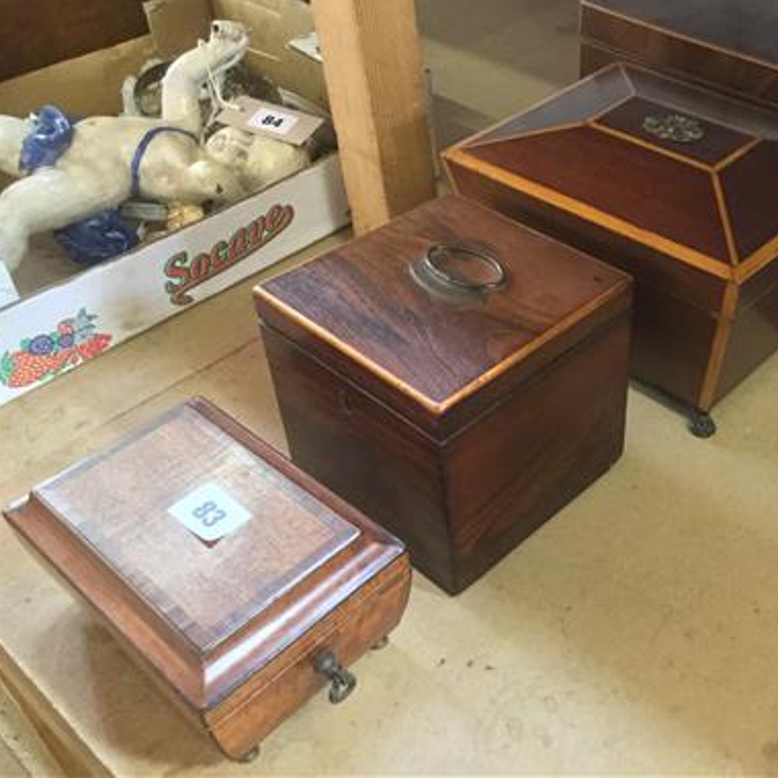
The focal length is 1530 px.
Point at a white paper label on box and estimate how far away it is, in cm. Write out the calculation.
Pixel: (271, 119)
Edge pixels: (222, 111), (316, 130)
Size in pixels = sqrt((316 - 222)**2 + (130 - 111)**2) = 96 px
Physical size ~ 7.1 cm
Depth = focal length * physical size / size in pixels = 1530 * 7.1 / 96 = 113.2 cm
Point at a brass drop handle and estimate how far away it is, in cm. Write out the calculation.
Pixel: (459, 271)
Edge pixels: (410, 267), (506, 275)
Size in pixels = sqrt((506 - 410)**2 + (275 - 267)**2) = 96 px
Physical size ~ 5.5 cm
Depth = focal length * physical size / size in pixels = 1530 * 5.5 / 96 = 87.7 cm
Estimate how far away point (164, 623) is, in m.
0.756
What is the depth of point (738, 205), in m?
0.909
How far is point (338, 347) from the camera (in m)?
0.830
